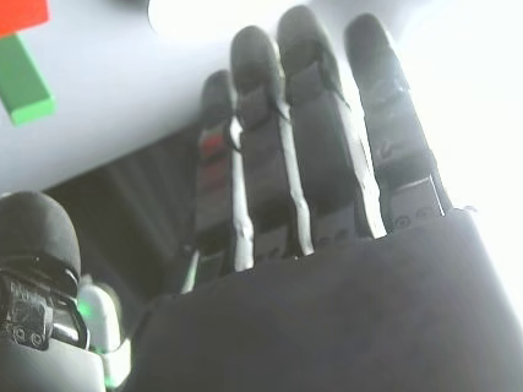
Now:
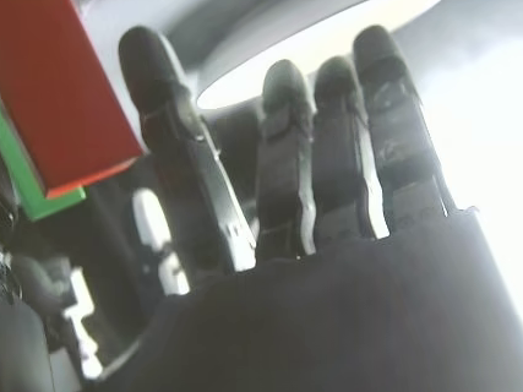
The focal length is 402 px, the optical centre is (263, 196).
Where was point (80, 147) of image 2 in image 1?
out of view
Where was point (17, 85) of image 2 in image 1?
out of view
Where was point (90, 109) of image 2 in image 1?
out of view
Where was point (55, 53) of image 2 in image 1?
out of view
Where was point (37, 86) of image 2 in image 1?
out of view
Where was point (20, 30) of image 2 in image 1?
out of view
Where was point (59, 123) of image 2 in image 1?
out of view
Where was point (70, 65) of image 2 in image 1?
out of view
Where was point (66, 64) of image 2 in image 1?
out of view
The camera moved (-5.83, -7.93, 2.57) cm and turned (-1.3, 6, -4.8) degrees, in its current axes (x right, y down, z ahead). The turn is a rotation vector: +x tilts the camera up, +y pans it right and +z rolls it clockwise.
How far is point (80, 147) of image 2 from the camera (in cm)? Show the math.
Match in image 1: out of view, so can't triangulate
Depth by eye ≈ 10.8 cm
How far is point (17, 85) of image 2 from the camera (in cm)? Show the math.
Match in image 1: out of view, so can't triangulate
Depth by eye ≈ 10.3 cm
